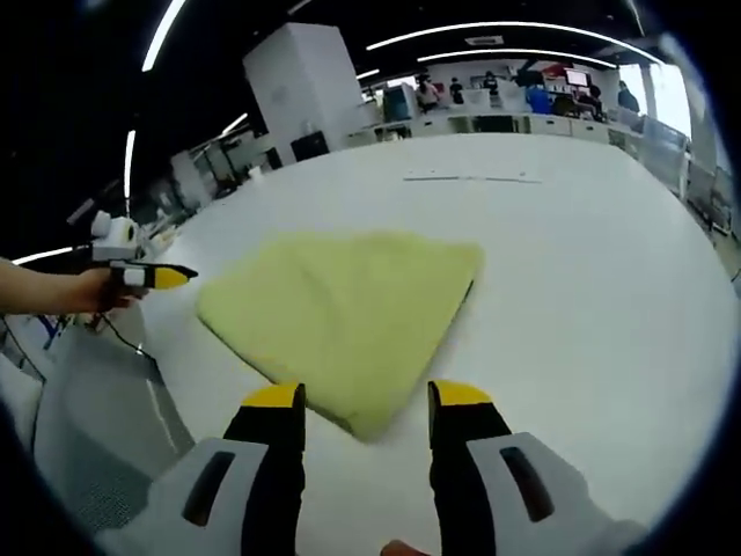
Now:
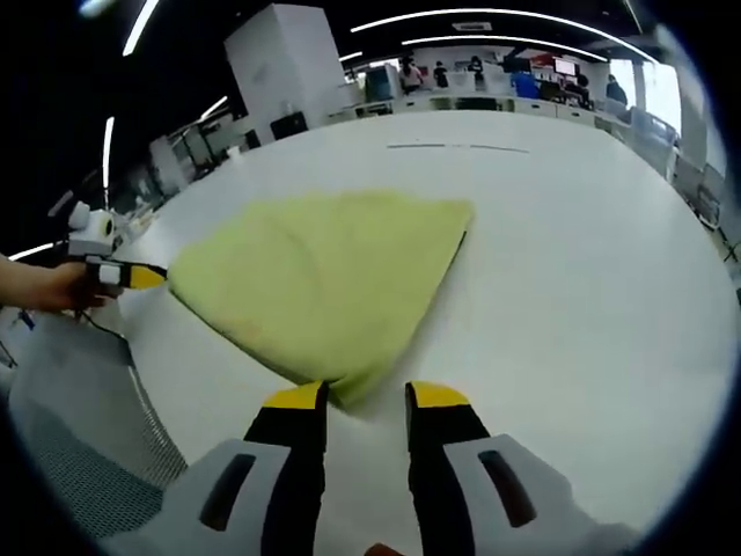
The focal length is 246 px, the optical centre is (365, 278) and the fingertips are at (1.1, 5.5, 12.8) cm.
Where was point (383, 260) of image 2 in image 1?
[396, 307]
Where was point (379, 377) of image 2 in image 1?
[392, 411]
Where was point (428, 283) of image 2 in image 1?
[437, 327]
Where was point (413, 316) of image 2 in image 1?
[423, 356]
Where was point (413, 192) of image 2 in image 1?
[427, 236]
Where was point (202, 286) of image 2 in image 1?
[229, 315]
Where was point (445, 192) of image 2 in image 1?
[457, 236]
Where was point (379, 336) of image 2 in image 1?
[391, 374]
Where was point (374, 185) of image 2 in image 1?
[390, 227]
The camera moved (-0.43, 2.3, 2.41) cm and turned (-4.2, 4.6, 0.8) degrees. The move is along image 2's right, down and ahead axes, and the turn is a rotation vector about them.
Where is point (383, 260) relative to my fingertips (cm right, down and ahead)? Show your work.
Match in image 1: (396, 307)
Lens distortion: small
Without the rotation = (396, 307) rotated by (4.2, -4.6, -0.8) degrees = (376, 288)
Parallax in y = 288 - 260 = 28 px
Pixels from centre = 288 - 278 = 10 px
Depth = (focal length * move down - pixels from centre * move ahead) / parallax = (246 * 2.3 - 10 * 2.41) / 28 = (565.8 - 24.1) / 28 = 541.7 / 28 = 19.3 cm
Right of the camera = (x - centre x) * depth / focal length = (383 - 365) * 19.3 / 246 = 1.4 cm
Down from the camera = (y - centre y) * depth / focal length = (260 - 278) * 19.3 / 246 = -1.4 cm
From the fingertips = (right, down, depth) - fingertips = (1.4, -1.4, 19.3) - (1.1, 5.5, 12.8) = (0.3, -6.9, 6.5) cm
If I closed now, would that point be between the fingertips? no
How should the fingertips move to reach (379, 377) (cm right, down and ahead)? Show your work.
Match in image 1: (392, 411)
Lens distortion: too large to triangulate
Depth by eye ~ 12.7 cm
Right of the camera ~ 0.7 cm
Down from the camera ~ 5.4 cm
From the fingertips = (right, down, depth) - fingertips = (0.7, 5.4, 12.7) - (1.1, 5.5, 12.8) = (-0.4, -0.1, -0.1) cm
If I closed now, would that point be between the fingertips? yes
